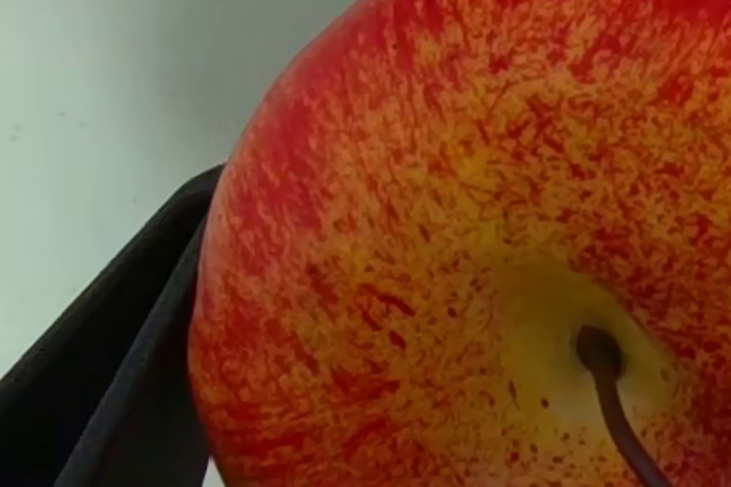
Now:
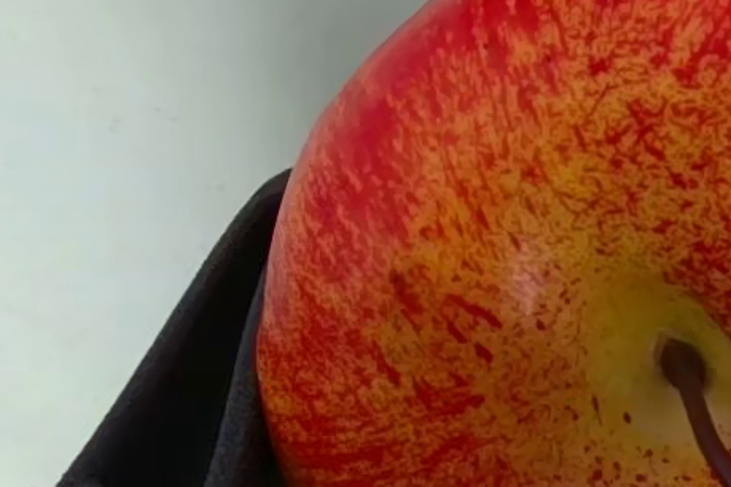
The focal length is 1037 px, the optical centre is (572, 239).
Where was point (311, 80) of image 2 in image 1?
[258, 78]
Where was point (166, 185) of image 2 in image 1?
[90, 202]
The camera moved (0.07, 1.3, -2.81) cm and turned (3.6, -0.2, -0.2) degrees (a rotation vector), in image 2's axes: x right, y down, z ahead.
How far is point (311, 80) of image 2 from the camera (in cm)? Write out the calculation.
In image 1: (258, 78)
Lens distortion: small
With the camera's turn undone = (258, 78) rotated by (-3.6, 0.2, 0.2) degrees = (265, 143)
Shift in y = 143 − 80 = 63 px
Pixels from centre = 143 − 239 = -96 px
Depth = (focal length × move down − pixels from centre × move ahead) ÷ shift = (1037 × 1.3 − (-96) × (-2.81)) ÷ 63 = (1348.1 − 269.76) ÷ 63 = 1078.34 ÷ 63 = 17.1 cm
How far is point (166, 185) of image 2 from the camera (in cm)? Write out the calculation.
In image 1: (90, 202)
Lens distortion: small
With the camera's turn undone = (90, 202) rotated by (-3.6, 0.2, 0.2) degrees = (95, 266)
Shift in y = 266 − 185 = 81 px
Pixels from centre = 266 − 239 = 27 px
Depth = (focal length × move down − pixels from centre × move ahead) ÷ shift = (1037 × 1.3 − 27 × (-2.81)) ÷ 81 = (1348.1 − (-75.87)) ÷ 81 = 1423.97 ÷ 81 = 17.6 cm
